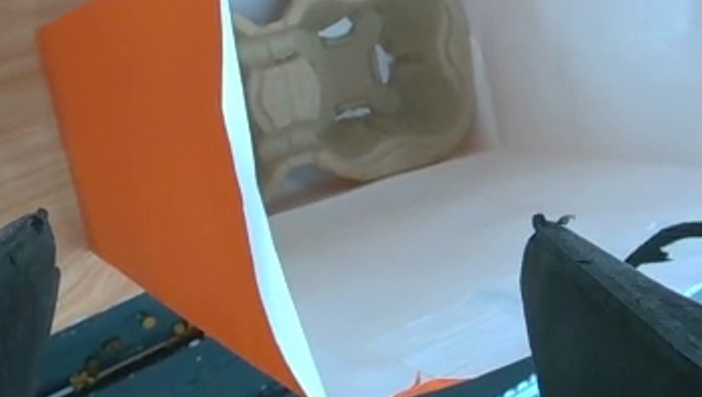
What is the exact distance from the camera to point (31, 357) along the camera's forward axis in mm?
131

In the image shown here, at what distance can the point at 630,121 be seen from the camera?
1.232ft

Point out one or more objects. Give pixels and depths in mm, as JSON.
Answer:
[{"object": "pulp cup carrier", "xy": [358, 69], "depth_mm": 441}]

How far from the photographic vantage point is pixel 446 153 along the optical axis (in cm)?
45.8

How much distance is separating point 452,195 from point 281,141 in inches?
3.48

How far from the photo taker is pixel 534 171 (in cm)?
40.6

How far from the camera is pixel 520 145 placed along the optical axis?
0.45 metres

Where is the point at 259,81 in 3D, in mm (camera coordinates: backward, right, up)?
(-409, -44, 56)

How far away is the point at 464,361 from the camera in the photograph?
8.12 inches

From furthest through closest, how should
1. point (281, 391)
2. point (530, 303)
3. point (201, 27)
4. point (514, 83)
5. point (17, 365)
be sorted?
point (281, 391), point (514, 83), point (201, 27), point (530, 303), point (17, 365)

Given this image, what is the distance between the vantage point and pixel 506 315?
235mm

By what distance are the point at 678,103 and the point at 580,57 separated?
0.06m

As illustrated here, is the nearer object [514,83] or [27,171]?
[27,171]

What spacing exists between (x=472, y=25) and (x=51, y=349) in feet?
0.89

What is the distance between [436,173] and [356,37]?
80 millimetres

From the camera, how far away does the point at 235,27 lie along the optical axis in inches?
15.81

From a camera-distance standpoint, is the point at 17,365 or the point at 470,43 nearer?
the point at 17,365

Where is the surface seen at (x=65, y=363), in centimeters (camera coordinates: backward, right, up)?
(-43.3, -14.4, -8.3)
